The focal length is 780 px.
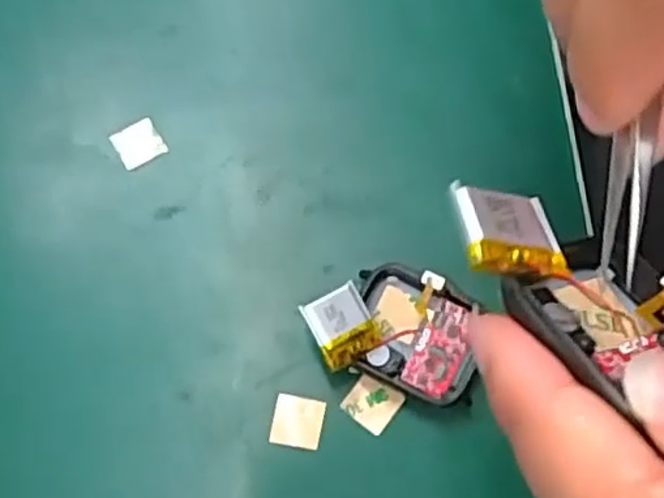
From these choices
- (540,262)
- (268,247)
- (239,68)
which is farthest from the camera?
(239,68)

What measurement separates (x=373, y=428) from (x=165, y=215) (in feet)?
0.330

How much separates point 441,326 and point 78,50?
0.167m

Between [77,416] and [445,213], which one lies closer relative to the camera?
[77,416]

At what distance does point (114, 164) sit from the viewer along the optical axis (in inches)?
10.79

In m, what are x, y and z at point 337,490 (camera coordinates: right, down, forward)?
(0.002, 0.074, 0.235)

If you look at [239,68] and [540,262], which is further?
[239,68]

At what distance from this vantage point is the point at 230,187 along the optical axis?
0.273 metres

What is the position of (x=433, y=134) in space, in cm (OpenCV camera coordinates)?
(3.7, -4.1, 28.4)

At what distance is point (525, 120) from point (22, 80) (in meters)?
0.181

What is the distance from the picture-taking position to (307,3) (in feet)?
1.006

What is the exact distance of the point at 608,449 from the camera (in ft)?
0.391

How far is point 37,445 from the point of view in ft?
0.778

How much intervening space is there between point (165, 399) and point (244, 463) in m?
0.032

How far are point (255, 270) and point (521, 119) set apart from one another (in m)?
0.110

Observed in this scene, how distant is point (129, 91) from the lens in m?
0.284

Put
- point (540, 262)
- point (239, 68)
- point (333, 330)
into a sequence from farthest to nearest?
point (239, 68), point (333, 330), point (540, 262)

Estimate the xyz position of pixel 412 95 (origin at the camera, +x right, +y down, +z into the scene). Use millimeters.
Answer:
(30, -56, 291)

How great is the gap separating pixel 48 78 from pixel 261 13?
81 mm

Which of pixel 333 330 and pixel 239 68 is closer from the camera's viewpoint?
pixel 333 330

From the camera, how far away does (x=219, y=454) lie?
238 millimetres

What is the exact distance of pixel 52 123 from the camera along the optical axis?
280mm

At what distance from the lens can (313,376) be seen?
0.248 metres
